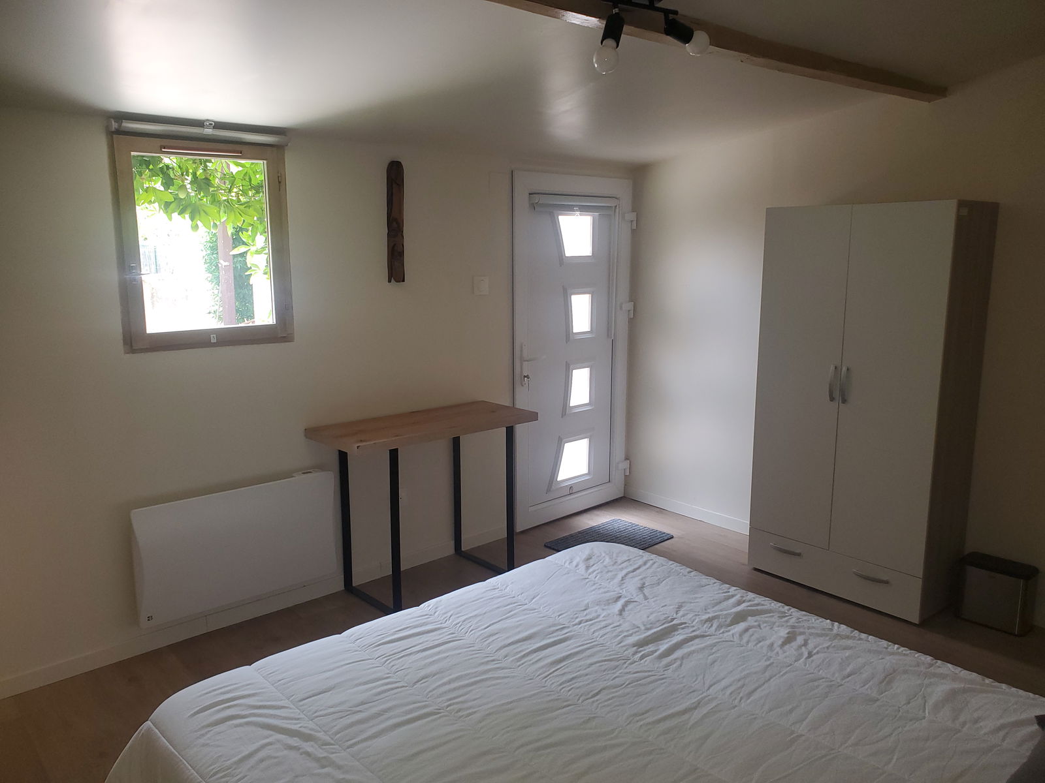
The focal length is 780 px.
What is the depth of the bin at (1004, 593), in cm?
326.4
